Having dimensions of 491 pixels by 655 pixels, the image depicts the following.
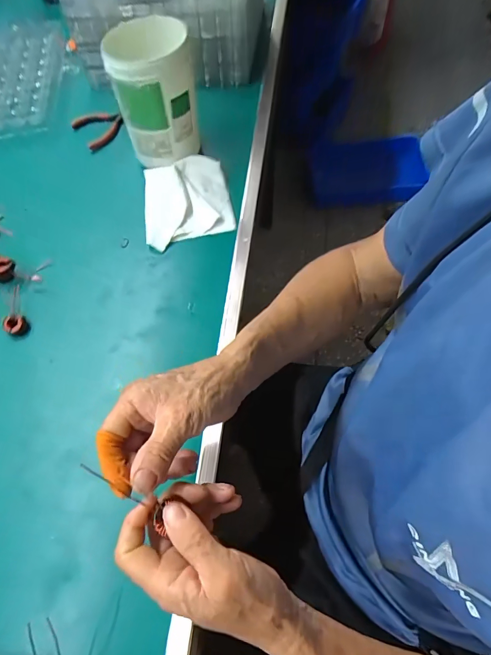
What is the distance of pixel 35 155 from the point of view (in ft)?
1.940

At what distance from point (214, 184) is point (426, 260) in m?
0.350

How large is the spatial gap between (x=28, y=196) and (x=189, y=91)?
0.268 metres

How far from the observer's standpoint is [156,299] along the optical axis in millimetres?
457

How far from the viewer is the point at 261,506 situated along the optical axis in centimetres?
51.7

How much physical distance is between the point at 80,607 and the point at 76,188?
21.33 inches

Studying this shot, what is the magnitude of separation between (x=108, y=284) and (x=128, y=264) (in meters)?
0.040

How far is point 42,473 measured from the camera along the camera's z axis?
1.129 ft

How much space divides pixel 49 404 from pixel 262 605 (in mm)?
311

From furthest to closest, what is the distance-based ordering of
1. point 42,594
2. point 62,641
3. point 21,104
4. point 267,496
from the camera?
point 21,104 > point 267,496 > point 42,594 > point 62,641

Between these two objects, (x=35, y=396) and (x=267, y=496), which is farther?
(x=267, y=496)

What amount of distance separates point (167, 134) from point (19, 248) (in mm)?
252

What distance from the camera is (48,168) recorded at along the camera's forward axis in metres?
0.572

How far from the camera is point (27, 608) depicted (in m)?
0.270

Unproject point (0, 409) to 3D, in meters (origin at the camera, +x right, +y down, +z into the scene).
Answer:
(-0.280, 0.095, 0.379)

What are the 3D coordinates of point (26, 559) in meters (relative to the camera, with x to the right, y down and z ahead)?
(-0.209, 0.221, 0.297)

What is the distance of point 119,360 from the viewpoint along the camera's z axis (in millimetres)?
409

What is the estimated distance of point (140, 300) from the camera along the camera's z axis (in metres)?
0.456

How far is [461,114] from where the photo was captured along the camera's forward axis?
30.1 cm

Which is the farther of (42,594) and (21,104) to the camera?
(21,104)

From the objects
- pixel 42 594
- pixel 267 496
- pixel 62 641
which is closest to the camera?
pixel 62 641

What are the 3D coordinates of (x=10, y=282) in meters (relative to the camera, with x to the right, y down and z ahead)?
(-0.310, -0.054, 0.465)

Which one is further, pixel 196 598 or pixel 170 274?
pixel 170 274
